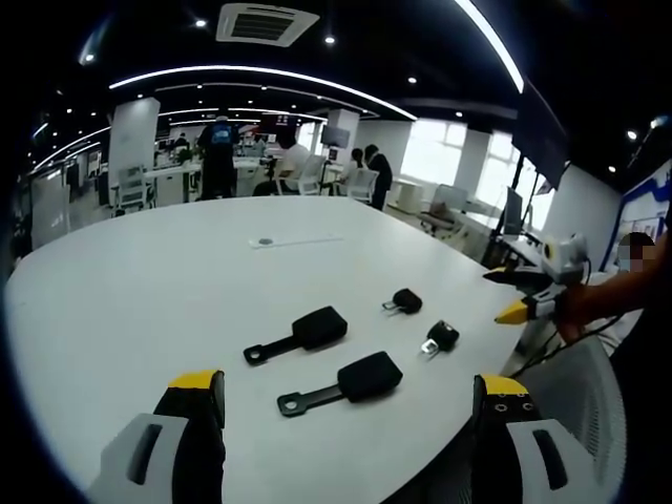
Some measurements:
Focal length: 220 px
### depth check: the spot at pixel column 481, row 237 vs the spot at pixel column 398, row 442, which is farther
spot at pixel column 481, row 237

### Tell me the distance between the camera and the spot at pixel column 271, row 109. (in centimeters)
505.9

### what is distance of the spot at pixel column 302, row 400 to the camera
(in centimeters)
22.8

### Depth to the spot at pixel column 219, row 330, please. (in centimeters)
29.5

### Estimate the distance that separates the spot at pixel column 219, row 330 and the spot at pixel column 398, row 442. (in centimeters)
29.6

